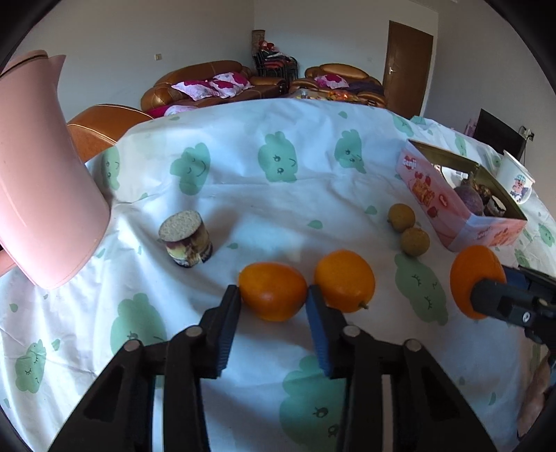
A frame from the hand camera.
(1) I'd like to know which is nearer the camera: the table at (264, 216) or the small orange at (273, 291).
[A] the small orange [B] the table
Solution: [A] the small orange
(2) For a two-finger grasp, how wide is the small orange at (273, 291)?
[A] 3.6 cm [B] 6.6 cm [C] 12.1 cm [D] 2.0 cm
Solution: [A] 3.6 cm
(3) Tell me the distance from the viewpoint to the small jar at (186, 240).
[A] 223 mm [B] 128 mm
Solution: [B] 128 mm
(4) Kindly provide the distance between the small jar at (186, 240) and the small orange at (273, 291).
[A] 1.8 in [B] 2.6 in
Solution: [B] 2.6 in
